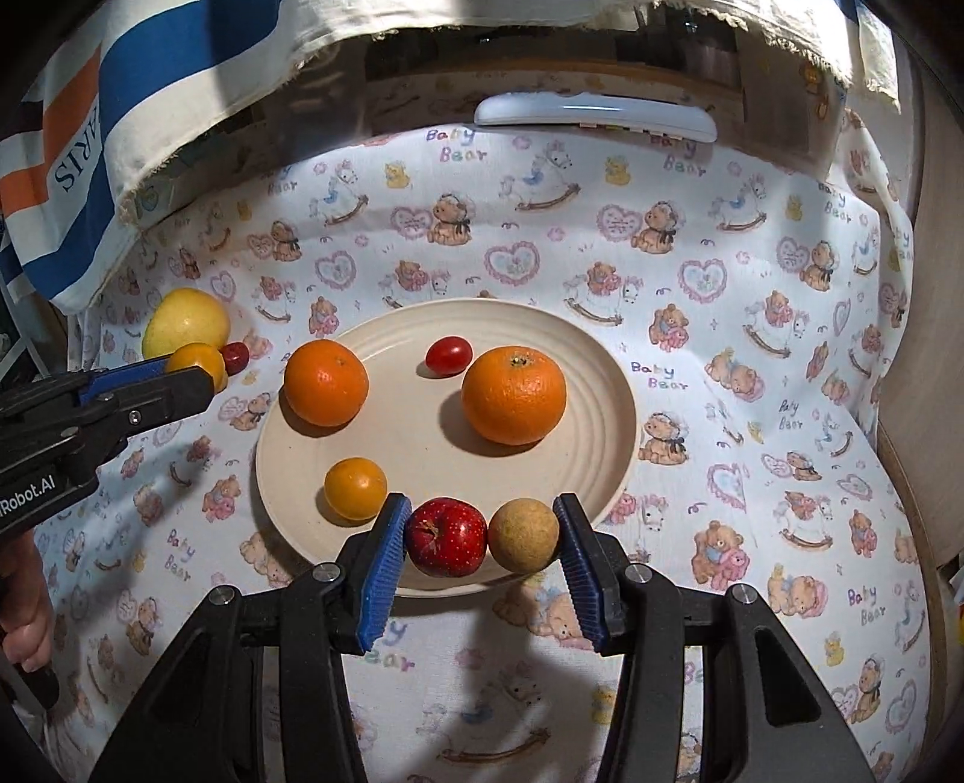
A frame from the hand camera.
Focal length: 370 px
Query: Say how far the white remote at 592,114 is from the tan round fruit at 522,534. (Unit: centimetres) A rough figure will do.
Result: Straight line: 20 centimetres.
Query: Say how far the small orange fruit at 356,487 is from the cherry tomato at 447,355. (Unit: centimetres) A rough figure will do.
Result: Straight line: 10 centimetres.
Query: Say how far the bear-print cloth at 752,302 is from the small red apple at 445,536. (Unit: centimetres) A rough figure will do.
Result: Straight line: 24 centimetres.
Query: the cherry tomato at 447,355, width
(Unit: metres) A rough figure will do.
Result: My estimate is 0.03 metres.
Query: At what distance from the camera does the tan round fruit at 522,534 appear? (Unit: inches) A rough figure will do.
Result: The tan round fruit at 522,534 sits about 4 inches away.
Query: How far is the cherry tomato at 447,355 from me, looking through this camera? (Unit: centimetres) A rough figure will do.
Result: I'd say 21 centimetres.
